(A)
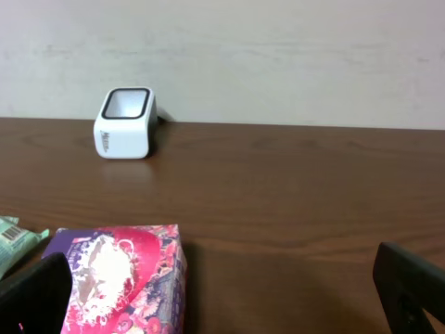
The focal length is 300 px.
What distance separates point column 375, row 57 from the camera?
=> 52.4 centimetres.
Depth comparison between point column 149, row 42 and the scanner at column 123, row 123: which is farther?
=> Point column 149, row 42.
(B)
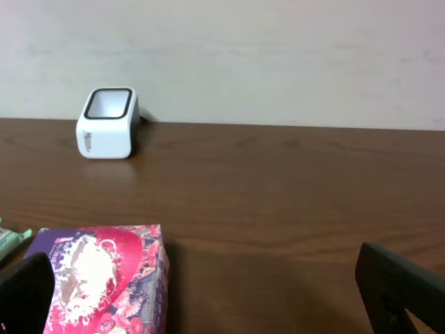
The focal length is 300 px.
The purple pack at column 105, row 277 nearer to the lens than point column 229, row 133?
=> Yes.
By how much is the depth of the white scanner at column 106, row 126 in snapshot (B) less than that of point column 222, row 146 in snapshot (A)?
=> 7.3 centimetres.
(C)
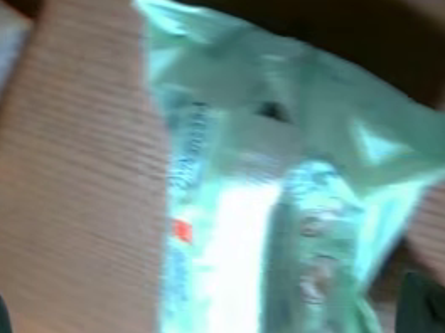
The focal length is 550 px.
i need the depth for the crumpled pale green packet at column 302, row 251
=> 11.6 centimetres.
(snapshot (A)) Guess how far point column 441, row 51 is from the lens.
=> 50.9 centimetres.
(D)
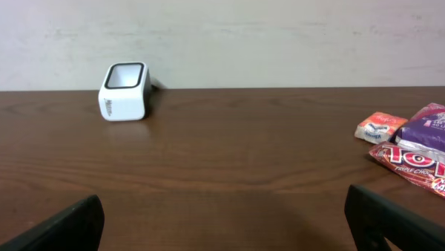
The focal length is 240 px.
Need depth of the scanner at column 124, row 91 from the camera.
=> 45.7 centimetres.
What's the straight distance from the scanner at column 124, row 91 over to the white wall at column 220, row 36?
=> 24.8 centimetres.
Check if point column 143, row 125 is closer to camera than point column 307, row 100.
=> Yes.
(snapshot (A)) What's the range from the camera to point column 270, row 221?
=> 36.2 centimetres.
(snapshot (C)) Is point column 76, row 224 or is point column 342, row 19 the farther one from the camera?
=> Point column 76, row 224.
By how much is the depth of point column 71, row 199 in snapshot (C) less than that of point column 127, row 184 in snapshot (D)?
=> 14.9 centimetres.
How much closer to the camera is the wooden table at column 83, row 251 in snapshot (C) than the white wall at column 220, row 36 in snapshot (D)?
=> 34.7 centimetres.
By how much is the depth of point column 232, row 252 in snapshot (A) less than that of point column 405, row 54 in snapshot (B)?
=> 21.2 centimetres.
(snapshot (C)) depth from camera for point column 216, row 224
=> 11.5 centimetres.
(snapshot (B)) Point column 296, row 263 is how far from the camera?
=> 31.3 centimetres.
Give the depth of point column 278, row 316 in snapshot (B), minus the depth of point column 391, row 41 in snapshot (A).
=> -24.7 centimetres.
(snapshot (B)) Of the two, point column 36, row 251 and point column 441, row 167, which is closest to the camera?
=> Point column 36, row 251.
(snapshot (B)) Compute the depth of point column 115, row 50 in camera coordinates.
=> 55.0 centimetres.
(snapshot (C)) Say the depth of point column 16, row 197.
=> 19.6 centimetres.
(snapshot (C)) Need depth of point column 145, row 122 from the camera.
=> 16.0 centimetres.
